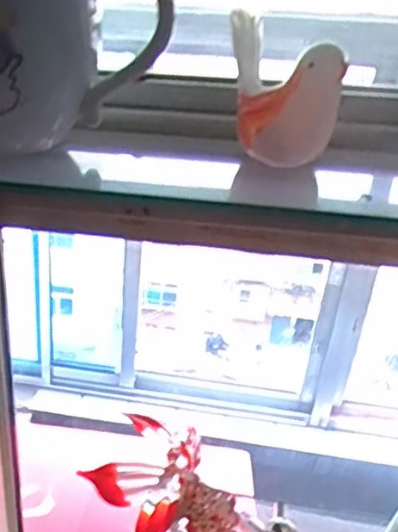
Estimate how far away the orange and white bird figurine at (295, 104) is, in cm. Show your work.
Edges: (254, 16), (255, 160)
Real size ~ 5.8 cm
Size in the image = sqrt((255 - 254)**2 + (160 - 16)**2) = 144 px
Focal length ~ 620 px
Depth = focal length * real size / size in the image = 620 * 5.8 / 144 = 25.0 cm
